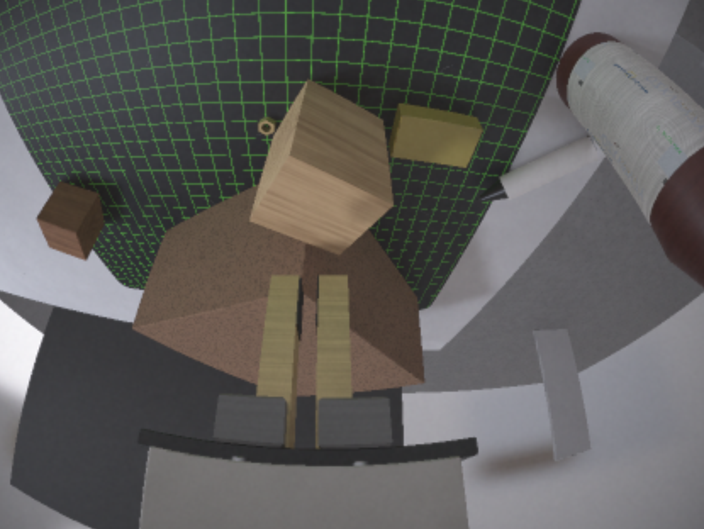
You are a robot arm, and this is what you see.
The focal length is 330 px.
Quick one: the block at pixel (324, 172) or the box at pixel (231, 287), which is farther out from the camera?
the box

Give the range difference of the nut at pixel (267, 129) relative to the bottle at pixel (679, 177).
11.1 centimetres

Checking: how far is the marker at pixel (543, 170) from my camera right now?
19.6 centimetres

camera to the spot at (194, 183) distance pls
22.9 centimetres

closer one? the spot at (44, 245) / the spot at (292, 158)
the spot at (292, 158)

